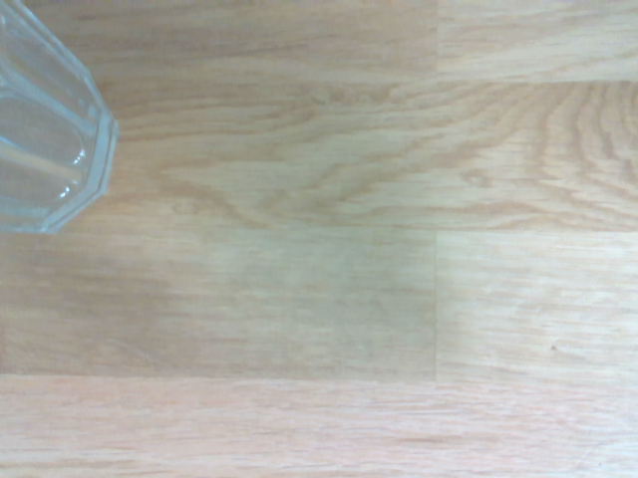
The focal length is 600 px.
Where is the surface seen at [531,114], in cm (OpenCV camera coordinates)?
(7.1, -4.0, 20.6)

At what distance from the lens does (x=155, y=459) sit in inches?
8.04

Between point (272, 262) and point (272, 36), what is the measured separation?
7.8cm

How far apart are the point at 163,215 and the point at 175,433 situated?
0.074 metres

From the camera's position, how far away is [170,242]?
0.208 metres

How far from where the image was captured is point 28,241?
0.210 m

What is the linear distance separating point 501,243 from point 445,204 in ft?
0.075

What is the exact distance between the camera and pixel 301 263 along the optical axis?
20.6cm

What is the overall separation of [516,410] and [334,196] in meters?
0.093

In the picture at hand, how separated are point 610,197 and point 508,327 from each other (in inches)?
2.16

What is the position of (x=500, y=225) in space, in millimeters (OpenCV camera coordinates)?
(61, -3, 204)

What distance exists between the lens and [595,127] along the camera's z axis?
204 mm

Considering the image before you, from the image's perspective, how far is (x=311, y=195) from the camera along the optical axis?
8.14 inches

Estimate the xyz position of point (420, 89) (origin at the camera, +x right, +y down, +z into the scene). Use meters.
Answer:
(0.034, -0.049, 0.207)

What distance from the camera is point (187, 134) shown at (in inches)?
8.25

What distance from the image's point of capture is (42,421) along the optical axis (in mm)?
206

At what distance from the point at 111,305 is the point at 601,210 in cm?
16.8

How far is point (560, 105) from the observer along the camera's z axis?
0.205m
